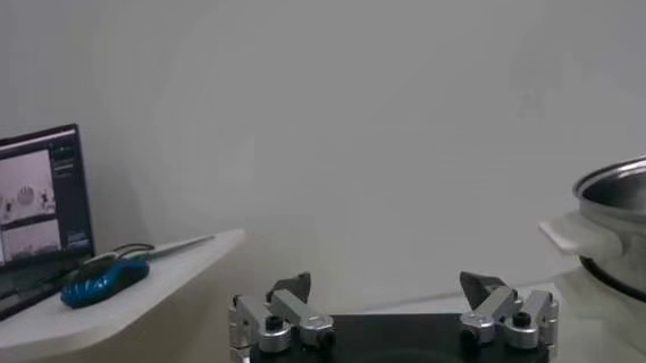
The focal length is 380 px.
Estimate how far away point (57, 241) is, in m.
0.70
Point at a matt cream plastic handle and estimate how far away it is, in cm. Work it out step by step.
Pixel: (581, 238)
Endpoints: (541, 229), (620, 240)
Apparent size = √((620 − 541)² + (240 − 229)²) = 80 px
Actual size ≈ 7.2 cm
Distance from the camera = focal length × actual size ÷ apparent size = 380 × 7.2 ÷ 80 = 34.2 cm
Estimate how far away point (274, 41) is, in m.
0.68
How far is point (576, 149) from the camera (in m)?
0.63
